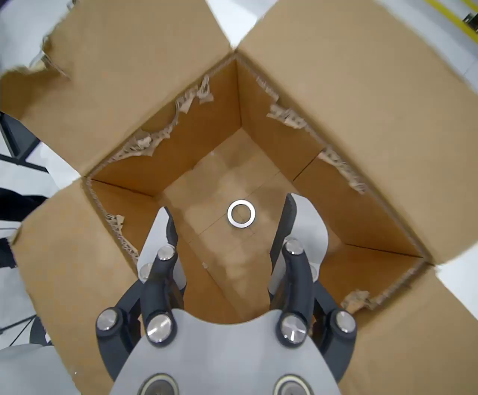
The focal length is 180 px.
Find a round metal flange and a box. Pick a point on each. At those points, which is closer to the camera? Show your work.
Round metal flange: pixel (246, 203), depth ≈ 33.8 cm
Box: pixel (331, 104), depth ≈ 18.0 cm
Compare the depths: 18.0 < 33.8
Answer: box
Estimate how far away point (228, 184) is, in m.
0.352
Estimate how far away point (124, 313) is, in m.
0.073
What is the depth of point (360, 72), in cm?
17.2
